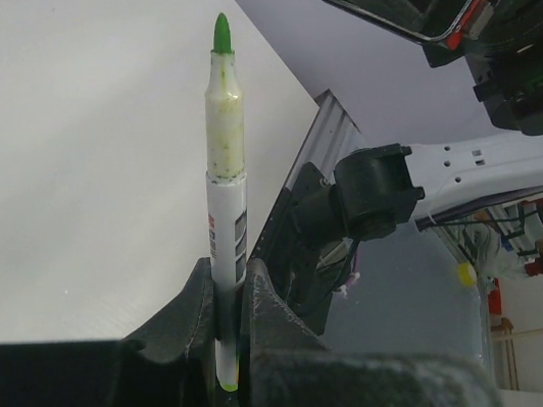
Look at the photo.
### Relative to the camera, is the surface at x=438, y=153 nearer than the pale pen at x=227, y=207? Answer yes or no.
no

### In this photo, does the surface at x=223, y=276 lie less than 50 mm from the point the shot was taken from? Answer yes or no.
no

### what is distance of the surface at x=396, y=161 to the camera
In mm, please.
405 mm

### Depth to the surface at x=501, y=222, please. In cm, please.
119.1 cm

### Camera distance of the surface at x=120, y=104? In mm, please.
368 mm

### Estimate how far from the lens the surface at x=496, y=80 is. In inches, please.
8.8 in

